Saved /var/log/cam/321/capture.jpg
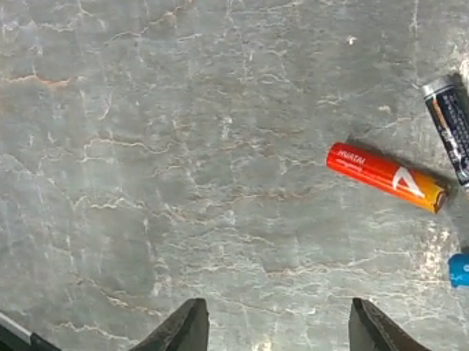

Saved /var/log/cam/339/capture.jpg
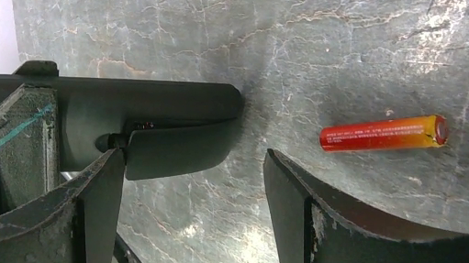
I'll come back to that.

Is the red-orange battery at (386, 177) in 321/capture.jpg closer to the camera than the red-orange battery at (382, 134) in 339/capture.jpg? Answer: no
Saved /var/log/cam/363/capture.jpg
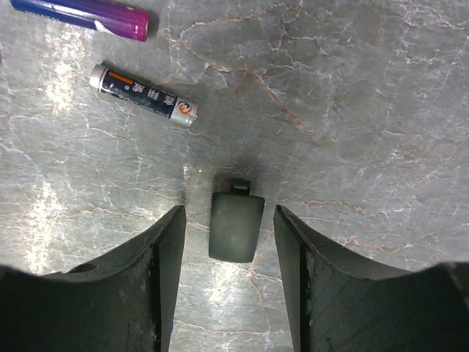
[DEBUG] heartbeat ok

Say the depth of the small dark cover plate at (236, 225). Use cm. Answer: about 15.6 centimeters
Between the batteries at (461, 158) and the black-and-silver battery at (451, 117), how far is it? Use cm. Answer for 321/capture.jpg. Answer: about 1.3 centimeters
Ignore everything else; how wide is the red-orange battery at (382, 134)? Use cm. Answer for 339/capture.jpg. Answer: about 1.0 centimeters
